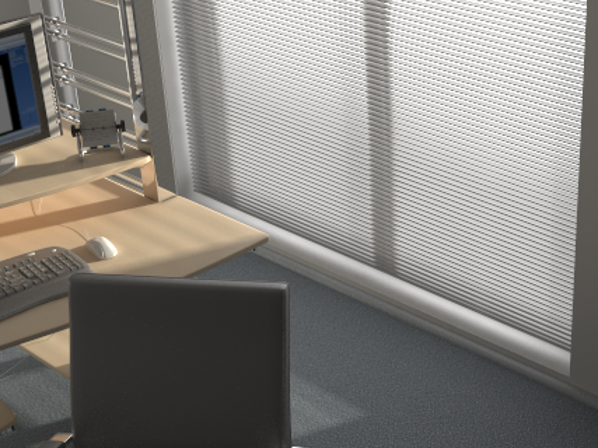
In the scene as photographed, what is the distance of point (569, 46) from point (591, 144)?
30 cm

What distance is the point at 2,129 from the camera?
11.9ft

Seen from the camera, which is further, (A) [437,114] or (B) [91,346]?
(A) [437,114]

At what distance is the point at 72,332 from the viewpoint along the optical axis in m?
2.77

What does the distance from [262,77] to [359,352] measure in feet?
3.68

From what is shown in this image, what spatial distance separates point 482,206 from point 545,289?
13.5 inches

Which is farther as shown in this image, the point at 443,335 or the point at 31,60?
the point at 443,335

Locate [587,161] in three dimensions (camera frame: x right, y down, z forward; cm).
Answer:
(85, -18, 362)

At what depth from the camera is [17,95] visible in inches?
143

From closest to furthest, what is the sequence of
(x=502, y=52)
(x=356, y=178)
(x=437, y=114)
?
(x=502, y=52)
(x=437, y=114)
(x=356, y=178)

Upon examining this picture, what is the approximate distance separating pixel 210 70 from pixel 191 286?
7.69ft

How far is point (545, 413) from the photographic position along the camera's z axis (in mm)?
3915

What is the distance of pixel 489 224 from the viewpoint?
4096 mm

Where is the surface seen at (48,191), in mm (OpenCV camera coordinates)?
(-696, -91, 3538)

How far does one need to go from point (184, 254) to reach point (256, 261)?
1.46 meters

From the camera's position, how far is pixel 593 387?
393cm

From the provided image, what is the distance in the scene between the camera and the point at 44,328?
10.5 ft

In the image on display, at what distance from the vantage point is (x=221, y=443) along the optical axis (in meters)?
2.72

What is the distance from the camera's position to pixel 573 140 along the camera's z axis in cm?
372

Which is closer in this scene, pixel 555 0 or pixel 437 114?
pixel 555 0

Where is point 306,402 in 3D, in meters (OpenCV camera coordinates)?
(0.02, 0.58, 4.07)

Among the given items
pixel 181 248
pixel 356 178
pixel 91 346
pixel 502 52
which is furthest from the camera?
pixel 356 178

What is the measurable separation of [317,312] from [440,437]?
0.87 meters
